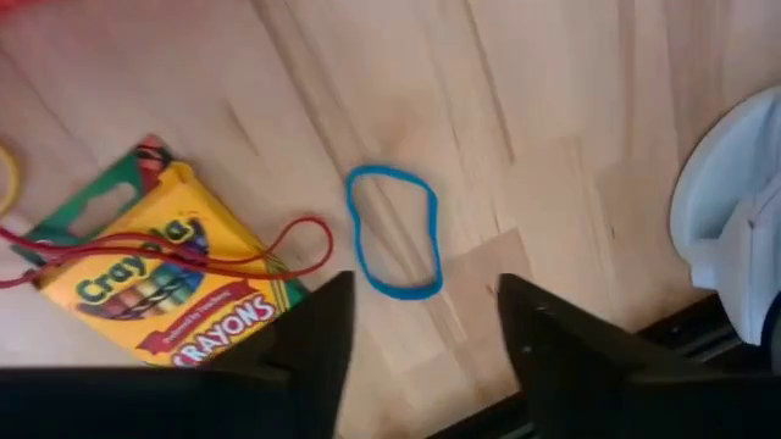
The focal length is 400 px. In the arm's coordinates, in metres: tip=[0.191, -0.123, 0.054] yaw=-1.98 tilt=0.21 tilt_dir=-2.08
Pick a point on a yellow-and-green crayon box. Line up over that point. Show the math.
Yellow-and-green crayon box: pixel (160, 287)
Spot straight below the gripper: (382, 205)
Gap right in the image ≈ -0.090 m
Gap up in the image ≈ -0.024 m
Image right, in the arm's axes = (cos(yaw), sin(yaw)) = (cos(-1.98), sin(-1.98)) = (-0.398, -0.917)
Image up, in the arm's axes = (-sin(yaw), cos(yaw)) = (0.917, -0.398)
Move = gap right * image right + gap up * image up = -0.090 * (-0.398, -0.917) + (-0.024) * (0.917, -0.398) = (0.014, 0.092) m
New position = tip + move = (0.191, -0.123) + (0.014, 0.092) = (0.205, -0.031) m
Length of the move = sqrt(0.014^2 + 0.092^2) = 0.093 m
Lined up before moving (within 0.02 m)? 0.093 >= 0.02, so no
